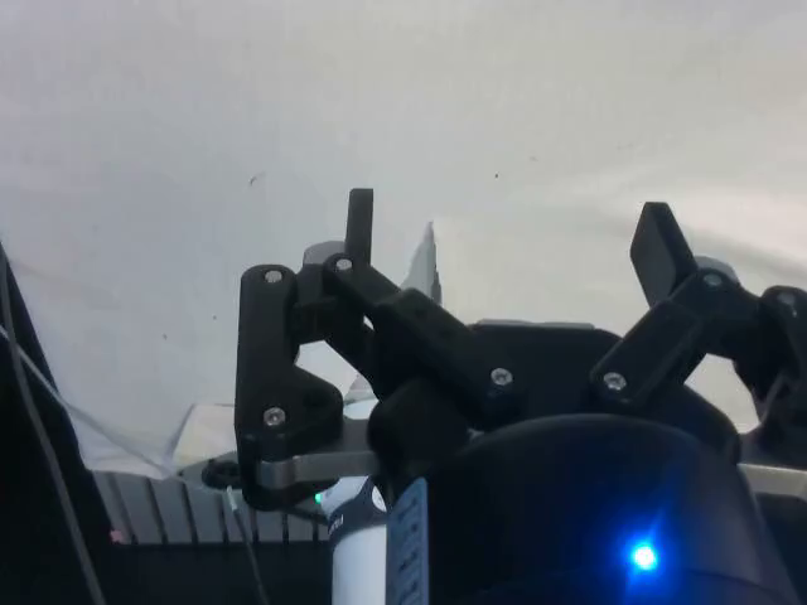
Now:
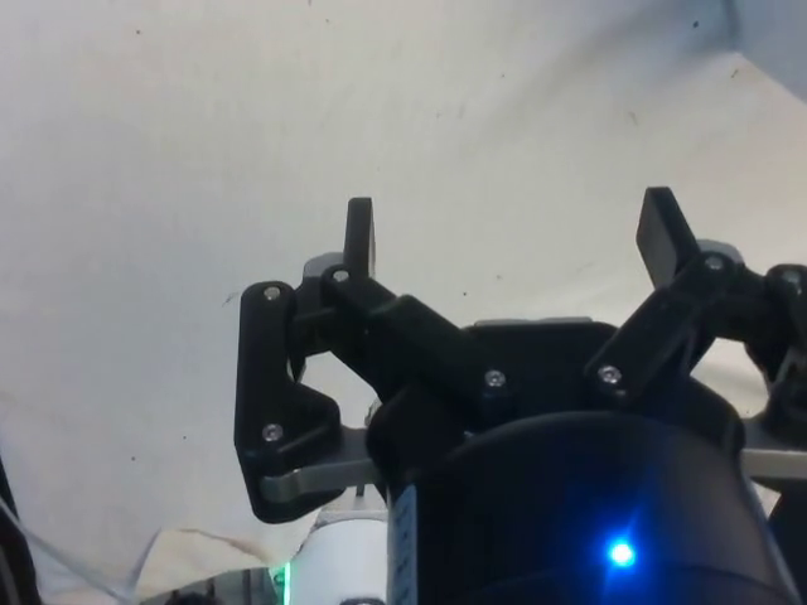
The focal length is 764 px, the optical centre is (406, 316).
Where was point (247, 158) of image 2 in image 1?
[267, 27]
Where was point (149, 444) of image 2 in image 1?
[179, 323]
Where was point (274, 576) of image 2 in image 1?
hidden
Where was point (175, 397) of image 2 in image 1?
[203, 278]
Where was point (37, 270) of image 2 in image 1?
[56, 148]
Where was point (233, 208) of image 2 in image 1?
[254, 83]
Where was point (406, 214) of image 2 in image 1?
[437, 90]
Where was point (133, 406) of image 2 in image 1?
[161, 286]
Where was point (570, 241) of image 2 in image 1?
[612, 119]
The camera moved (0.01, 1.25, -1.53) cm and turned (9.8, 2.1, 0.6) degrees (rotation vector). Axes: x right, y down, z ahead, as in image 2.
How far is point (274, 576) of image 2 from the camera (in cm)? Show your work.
In image 1: hidden, so can't triangulate
Depth by eye: about 84.7 cm
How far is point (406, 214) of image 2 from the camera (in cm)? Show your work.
In image 1: (437, 90)
Lens distortion: small
Without the rotation = (437, 90) rotated by (-9.8, -2.1, -0.6) degrees = (407, 227)
Disparity in y = 227 - 214 = 13 px
Pixels from centre = 227 - 316 = -89 px
Depth = (focal length * move down - pixels from centre * move ahead) / disparity = (764 * 1.25 - (-89) * (-1.53)) / 13 = (955 - 136.17) / 13 = 818.83 / 13 = 63.0 cm
